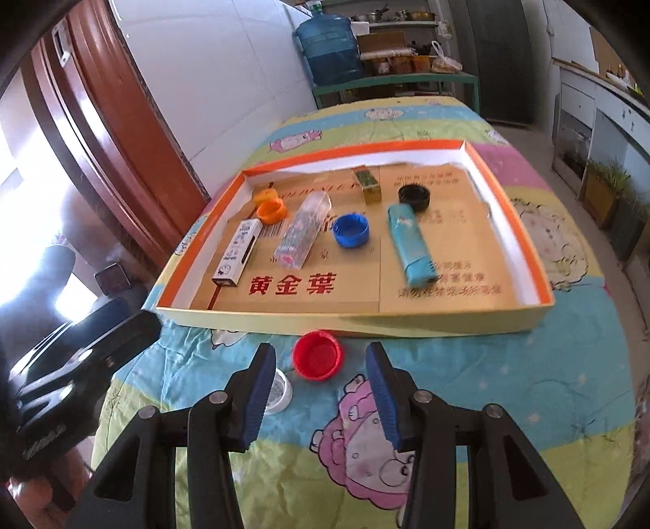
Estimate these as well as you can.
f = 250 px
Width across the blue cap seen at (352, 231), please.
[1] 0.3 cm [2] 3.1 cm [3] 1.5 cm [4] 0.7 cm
2
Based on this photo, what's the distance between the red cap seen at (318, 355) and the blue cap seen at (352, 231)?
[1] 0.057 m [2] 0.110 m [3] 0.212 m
2
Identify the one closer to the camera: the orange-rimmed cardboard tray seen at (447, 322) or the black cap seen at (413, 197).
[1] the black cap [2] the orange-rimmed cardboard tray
2
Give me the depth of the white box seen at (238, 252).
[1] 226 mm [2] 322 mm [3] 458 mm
1
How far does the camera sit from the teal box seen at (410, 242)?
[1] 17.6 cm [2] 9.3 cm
1
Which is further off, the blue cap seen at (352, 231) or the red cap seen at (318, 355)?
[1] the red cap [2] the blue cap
2
